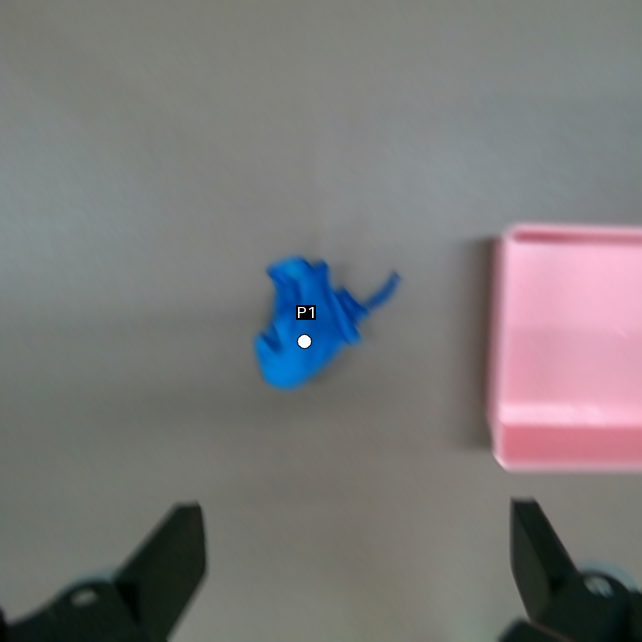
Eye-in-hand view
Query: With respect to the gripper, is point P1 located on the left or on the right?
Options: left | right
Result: left
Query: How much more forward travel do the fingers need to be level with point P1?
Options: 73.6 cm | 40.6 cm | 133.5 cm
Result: 40.6 cm
